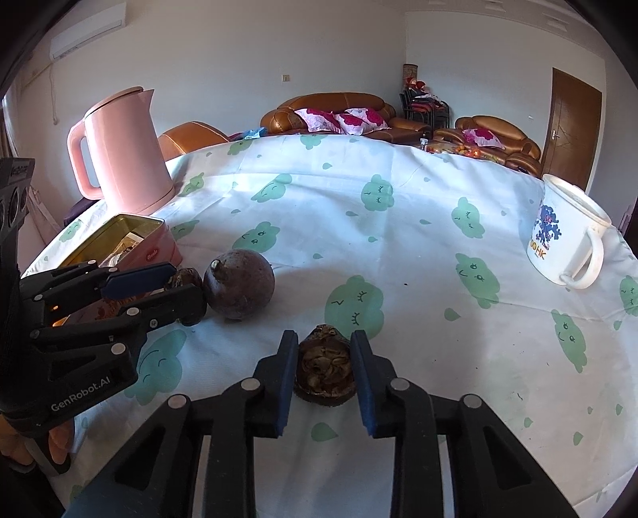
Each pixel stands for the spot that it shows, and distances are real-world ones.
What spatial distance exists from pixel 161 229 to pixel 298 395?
193 millimetres

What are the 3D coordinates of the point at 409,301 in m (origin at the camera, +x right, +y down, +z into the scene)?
(0.066, 0.020, 0.175)

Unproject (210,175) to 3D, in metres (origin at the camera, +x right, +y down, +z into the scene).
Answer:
(-0.194, -0.173, 0.372)

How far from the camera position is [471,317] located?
0.521ft

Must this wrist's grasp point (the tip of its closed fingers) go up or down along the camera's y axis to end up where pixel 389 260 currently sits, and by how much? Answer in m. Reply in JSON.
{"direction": "up", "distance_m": 0.049}

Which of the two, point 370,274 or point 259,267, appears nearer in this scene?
point 259,267

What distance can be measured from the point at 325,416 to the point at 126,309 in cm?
12.1

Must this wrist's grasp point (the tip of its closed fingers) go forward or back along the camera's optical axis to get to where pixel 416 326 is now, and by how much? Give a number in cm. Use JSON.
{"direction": "forward", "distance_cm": 2.9}

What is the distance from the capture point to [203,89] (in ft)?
5.498

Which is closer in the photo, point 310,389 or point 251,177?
point 310,389

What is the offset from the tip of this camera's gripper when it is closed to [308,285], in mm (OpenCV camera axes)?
(-11, -28, 65)

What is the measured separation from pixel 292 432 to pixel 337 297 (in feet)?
0.337

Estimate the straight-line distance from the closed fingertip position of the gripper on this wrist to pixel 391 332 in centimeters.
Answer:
5.4

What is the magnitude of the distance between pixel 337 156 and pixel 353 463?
13.78 inches

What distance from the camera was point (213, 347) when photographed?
153mm

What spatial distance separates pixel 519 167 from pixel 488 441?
127.69 inches

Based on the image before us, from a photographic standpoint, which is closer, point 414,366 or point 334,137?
point 414,366

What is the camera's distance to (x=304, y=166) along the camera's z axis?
0.336 metres

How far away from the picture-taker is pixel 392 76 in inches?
115.81

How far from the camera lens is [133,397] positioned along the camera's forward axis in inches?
4.64

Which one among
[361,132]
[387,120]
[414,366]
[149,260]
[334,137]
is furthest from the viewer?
[387,120]

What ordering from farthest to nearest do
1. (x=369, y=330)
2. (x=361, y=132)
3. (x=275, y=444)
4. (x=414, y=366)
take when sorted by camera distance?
(x=361, y=132) → (x=369, y=330) → (x=414, y=366) → (x=275, y=444)

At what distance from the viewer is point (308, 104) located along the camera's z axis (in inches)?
88.46

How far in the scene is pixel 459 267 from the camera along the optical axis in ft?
0.653

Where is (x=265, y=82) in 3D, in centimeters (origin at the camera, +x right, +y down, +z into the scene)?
(-61.8, -210.3, 201.5)

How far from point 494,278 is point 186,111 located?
2.640m

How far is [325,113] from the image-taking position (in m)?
2.122
